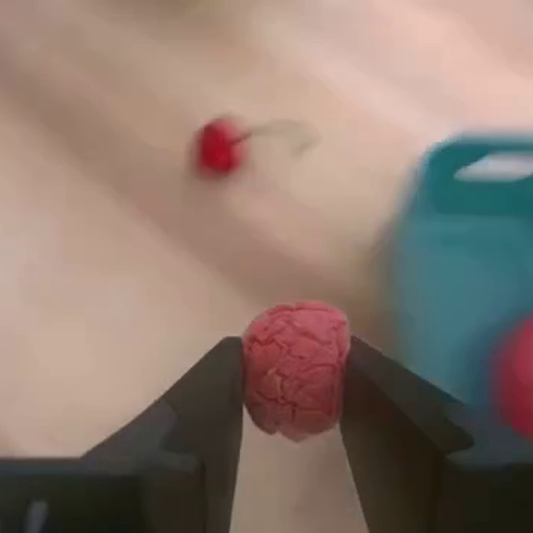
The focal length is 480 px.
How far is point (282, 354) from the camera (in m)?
0.095
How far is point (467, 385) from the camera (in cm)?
21.2
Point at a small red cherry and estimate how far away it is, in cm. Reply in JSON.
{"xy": [219, 156], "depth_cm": 23.8}
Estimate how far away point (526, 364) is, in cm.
19.6
